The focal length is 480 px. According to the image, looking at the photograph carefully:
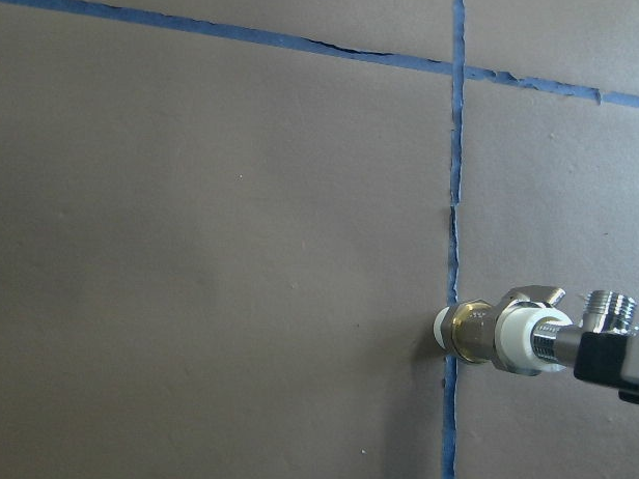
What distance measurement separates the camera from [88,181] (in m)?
0.301

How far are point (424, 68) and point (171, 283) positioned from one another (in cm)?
23.9

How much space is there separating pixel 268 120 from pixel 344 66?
0.071 metres

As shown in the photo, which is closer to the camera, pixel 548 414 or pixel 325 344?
pixel 325 344

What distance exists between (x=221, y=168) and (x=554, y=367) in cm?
22.8

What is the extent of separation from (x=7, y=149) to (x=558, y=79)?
1.314 ft

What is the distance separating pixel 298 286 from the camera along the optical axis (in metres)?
0.322

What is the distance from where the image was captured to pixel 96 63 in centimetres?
31.1

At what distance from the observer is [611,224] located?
383mm

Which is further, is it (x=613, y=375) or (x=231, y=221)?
(x=231, y=221)

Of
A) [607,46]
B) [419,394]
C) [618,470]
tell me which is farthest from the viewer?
[607,46]

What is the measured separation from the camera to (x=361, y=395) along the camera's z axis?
32.2cm

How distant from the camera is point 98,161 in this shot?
30.4cm

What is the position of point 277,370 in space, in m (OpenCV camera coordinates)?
(-0.027, 0.085, 0.312)

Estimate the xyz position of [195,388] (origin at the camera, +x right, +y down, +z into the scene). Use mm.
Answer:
(-77, 93, 300)

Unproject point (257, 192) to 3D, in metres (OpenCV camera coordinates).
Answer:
(-0.041, -0.032, 0.324)

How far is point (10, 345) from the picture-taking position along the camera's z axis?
28.0cm

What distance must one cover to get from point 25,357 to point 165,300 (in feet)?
0.278

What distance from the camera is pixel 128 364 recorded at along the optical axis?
293 mm

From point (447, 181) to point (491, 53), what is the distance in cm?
11.2

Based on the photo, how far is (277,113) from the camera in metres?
0.333

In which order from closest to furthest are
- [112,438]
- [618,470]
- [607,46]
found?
[112,438] → [618,470] → [607,46]

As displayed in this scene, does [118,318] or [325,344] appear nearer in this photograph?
[118,318]
